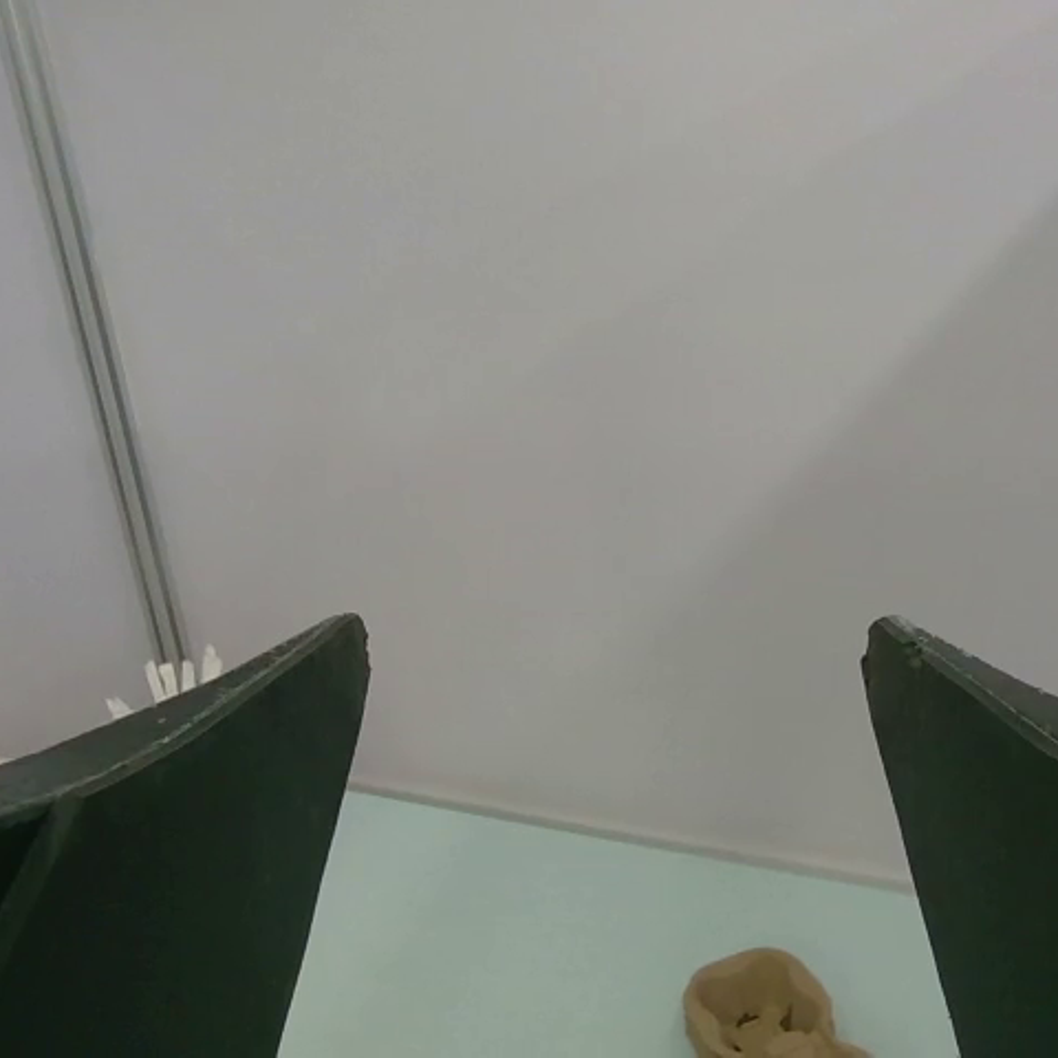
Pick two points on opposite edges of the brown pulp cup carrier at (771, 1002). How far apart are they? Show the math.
Actual size ≈ 11.3 cm
Endpoints: (684, 1002), (829, 1002)
Size in the image = 829 − 684 = 145 px
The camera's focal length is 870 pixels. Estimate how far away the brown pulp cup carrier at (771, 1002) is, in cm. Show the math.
Distance from the camera = focal length × actual size ÷ size in the image = 870 × 11.3 ÷ 145 = 67.8 cm
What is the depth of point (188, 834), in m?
0.089
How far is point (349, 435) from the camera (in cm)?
94.4
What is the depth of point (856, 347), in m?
0.749
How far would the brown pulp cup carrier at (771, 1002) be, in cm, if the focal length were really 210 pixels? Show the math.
Distance from the camera = focal length × actual size ÷ size in the image = 210 × 11.3 ÷ 145 = 16.4 cm
